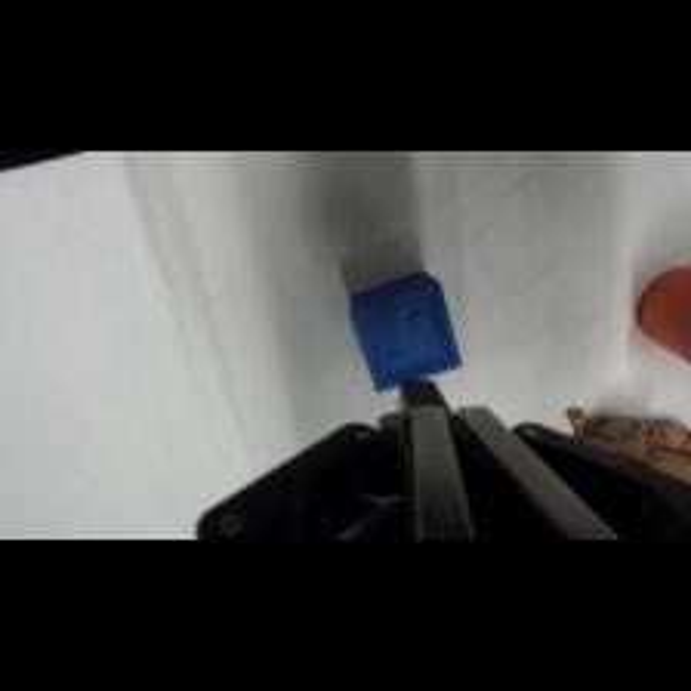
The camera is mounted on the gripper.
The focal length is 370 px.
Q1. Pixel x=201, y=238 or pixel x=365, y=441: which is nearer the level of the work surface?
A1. pixel x=201, y=238

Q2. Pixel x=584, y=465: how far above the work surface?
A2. 0.185 m

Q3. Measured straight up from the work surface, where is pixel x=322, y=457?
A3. 0.178 m

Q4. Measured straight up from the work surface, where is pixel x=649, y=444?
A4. 0.046 m

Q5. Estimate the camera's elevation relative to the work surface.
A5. 0.265 m

